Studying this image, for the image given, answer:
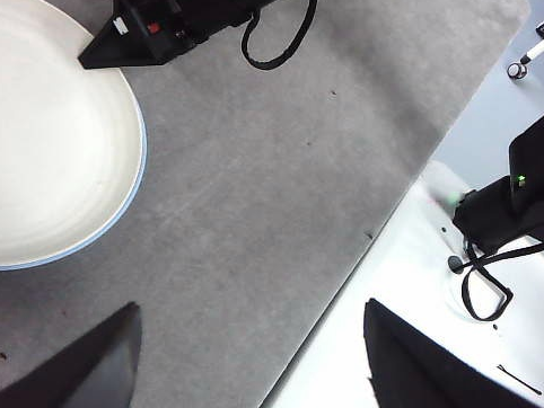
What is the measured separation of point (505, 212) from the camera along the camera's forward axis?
501mm

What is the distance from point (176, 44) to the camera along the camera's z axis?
36.7cm

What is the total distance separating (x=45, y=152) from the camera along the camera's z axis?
34.4 cm

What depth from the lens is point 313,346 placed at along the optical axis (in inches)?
16.42

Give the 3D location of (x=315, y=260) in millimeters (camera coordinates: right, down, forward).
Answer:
(38, 50, 450)

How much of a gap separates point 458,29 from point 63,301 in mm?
624

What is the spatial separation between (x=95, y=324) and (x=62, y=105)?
15.4cm

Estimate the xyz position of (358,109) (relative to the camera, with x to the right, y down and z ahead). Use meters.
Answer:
(0.093, -0.102, 0.553)

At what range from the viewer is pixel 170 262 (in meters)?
0.388

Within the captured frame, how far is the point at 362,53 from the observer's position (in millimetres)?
596

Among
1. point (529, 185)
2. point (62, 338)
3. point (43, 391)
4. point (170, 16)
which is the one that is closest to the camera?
point (43, 391)

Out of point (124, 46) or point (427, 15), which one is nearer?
point (124, 46)

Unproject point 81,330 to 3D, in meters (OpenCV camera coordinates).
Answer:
(-0.126, 0.084, 0.340)

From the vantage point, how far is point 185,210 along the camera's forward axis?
0.410 metres

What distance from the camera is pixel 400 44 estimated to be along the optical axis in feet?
2.091

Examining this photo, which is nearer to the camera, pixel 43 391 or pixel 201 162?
pixel 43 391

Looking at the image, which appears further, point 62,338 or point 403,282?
point 403,282

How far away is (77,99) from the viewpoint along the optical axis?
363 mm

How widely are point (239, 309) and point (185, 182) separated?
0.112 metres

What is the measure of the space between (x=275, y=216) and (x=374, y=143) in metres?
0.161

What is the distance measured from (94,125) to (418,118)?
378 mm

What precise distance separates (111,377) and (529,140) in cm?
47.1

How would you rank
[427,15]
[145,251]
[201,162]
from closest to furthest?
1. [145,251]
2. [201,162]
3. [427,15]
